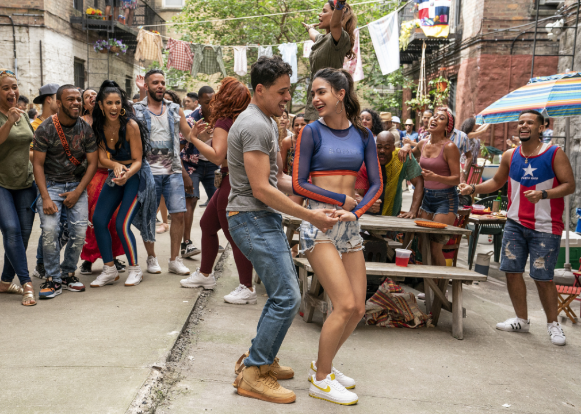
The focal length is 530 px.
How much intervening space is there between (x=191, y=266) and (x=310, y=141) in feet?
11.3

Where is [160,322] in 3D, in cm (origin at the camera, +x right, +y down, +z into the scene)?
(-102, 91, 414)

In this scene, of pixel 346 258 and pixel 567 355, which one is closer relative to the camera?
pixel 346 258

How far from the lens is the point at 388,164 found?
18.4 ft

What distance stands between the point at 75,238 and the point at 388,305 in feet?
9.80

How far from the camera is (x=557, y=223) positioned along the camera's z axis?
15.5 ft

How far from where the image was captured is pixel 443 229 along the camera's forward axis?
16.4 feet

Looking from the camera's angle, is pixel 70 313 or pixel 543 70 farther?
pixel 543 70

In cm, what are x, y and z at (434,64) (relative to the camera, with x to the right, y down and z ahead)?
(517, -512, 1889)

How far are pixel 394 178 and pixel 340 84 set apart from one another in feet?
8.44

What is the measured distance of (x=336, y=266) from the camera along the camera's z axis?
311 cm

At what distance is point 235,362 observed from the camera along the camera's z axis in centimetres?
373

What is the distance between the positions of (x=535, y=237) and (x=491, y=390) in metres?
1.76

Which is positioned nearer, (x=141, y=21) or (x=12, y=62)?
(x=12, y=62)

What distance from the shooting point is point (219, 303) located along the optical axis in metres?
5.05

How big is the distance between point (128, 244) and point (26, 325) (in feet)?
4.52

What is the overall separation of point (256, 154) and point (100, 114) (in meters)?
2.71

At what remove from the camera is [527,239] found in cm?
488

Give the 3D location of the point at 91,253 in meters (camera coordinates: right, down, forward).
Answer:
(-2.12, 0.50, 5.62)

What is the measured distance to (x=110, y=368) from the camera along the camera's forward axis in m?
3.25

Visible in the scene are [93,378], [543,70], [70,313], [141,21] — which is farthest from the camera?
[141,21]

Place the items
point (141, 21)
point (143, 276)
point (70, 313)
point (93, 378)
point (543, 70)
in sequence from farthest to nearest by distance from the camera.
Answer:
1. point (141, 21)
2. point (543, 70)
3. point (143, 276)
4. point (70, 313)
5. point (93, 378)

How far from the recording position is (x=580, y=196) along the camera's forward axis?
973 centimetres
